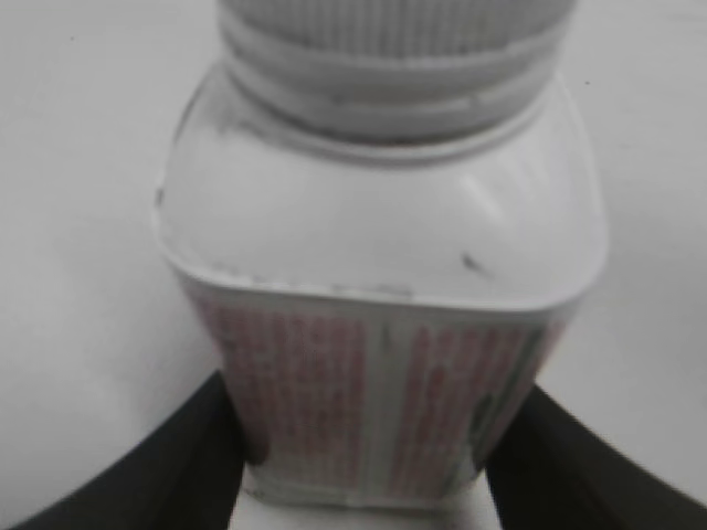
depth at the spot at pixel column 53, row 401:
0.131 m
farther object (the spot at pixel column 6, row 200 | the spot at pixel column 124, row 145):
the spot at pixel column 124, row 145
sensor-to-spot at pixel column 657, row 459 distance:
0.142 m
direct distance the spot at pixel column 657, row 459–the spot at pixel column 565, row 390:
0.027 m
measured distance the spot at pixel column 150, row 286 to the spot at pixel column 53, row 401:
0.040 m
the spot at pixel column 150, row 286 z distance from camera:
0.159 m
